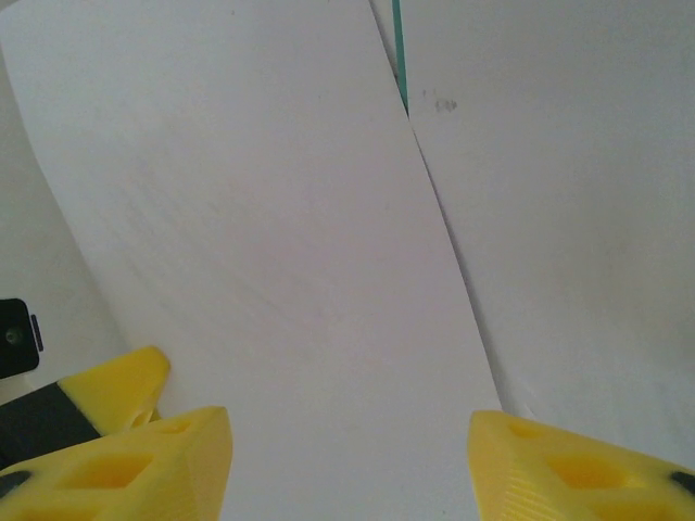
What depth does the camera see the spot at pixel 540,342 at? Report lengths in centimetres.

11.7 centimetres

Checking: how far is the spot at pixel 629,399 from my camera right now? Report lengths in centimetres.

10.3 centimetres

What's the z-distance of the spot at pixel 37,175 from the camera? Report lengths in centimetres.

44.4 centimetres

Of the spot at pixel 28,429 and the spot at pixel 677,18, which has the smaller depth?

the spot at pixel 677,18

32 centimetres: is the spot at pixel 412,386 farther than that from the camera? Reply YES or NO.

NO

How far apart, point to point, are the spot at pixel 412,386 and the spot at pixel 28,429? Report lengths in centimetres.

16.0 centimetres

